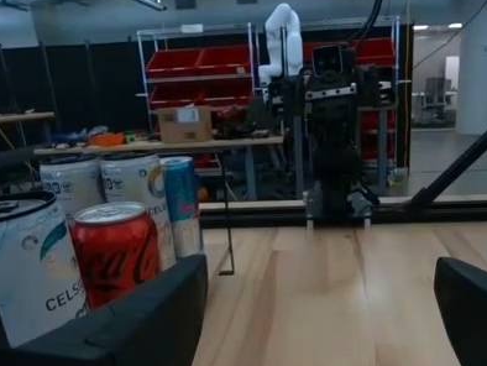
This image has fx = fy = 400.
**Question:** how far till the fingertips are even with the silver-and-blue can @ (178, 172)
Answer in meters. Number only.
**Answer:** 0.355

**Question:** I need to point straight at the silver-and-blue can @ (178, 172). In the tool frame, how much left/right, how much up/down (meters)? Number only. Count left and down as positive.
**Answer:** [+0.147, +0.063]

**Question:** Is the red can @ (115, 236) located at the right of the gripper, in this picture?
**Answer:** no

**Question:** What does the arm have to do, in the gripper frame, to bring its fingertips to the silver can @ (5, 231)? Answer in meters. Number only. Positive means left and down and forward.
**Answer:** [+0.161, +0.026, +0.093]

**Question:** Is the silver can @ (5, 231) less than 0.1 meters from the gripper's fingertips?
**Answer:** no

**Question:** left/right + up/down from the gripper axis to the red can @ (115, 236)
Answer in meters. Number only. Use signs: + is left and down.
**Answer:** [+0.145, +0.065]

